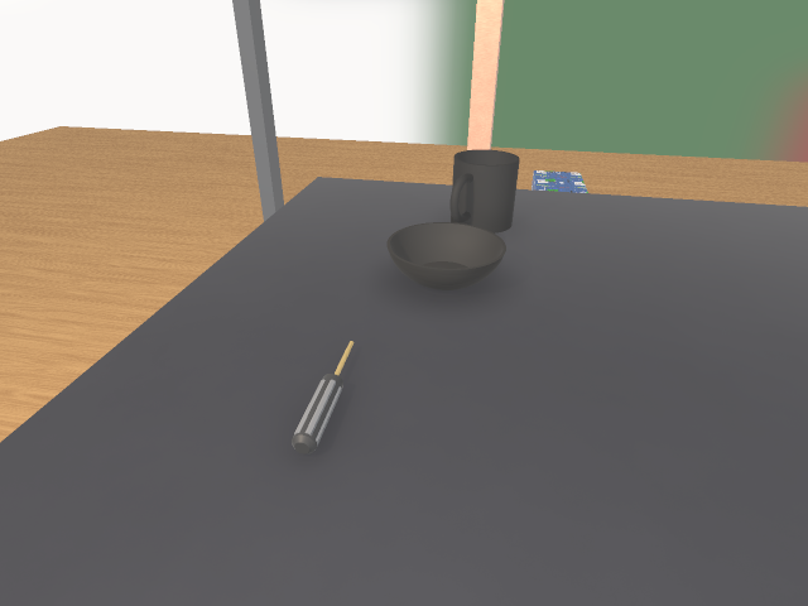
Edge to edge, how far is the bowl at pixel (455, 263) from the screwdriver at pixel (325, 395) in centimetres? 9.7
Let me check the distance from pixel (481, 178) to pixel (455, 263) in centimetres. 11.7
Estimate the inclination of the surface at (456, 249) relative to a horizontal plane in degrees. 47
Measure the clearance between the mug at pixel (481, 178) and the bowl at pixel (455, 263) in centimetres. 3.8
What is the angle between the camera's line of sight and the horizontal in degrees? 30
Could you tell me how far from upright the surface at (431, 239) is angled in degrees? 31
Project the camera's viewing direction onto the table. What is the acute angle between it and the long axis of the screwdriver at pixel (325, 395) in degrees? 10
